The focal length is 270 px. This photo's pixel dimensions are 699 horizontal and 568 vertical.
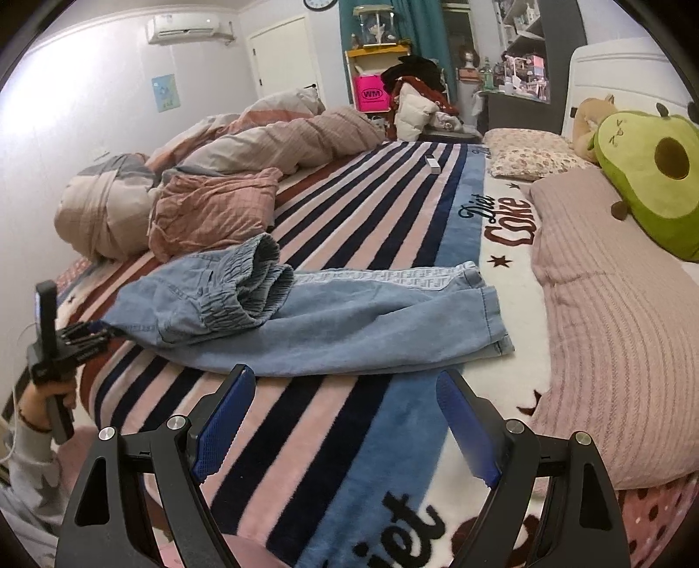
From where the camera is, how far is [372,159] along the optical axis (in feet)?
2.912

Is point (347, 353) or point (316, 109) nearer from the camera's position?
point (347, 353)

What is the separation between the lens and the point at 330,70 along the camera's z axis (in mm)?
2266

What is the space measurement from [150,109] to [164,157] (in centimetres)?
202.4

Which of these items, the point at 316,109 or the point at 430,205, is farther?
the point at 316,109

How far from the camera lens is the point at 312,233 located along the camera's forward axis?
0.514 m

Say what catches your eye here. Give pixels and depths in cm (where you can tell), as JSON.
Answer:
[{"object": "striped blanket", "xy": [332, 437], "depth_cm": 21.4}, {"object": "mauve pillow", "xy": [612, 332]}, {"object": "green avocado plush", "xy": [651, 175]}, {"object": "small white box", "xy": [434, 164], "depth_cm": 72.3}]

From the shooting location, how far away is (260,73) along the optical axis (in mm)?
2477

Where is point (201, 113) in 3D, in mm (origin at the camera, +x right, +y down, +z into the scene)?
(-1540, -1998, 2118)

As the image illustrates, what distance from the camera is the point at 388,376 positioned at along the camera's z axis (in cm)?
25.5

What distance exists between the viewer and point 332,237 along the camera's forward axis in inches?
19.20

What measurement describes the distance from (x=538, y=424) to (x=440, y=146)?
113.9 centimetres

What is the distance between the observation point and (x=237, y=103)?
2507 mm

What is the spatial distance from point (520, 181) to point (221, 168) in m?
0.879

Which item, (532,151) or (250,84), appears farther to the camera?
(250,84)

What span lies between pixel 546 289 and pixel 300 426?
1.131 feet

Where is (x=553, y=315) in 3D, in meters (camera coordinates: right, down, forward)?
(0.252, 0.022, 0.248)

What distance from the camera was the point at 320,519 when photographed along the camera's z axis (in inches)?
6.13
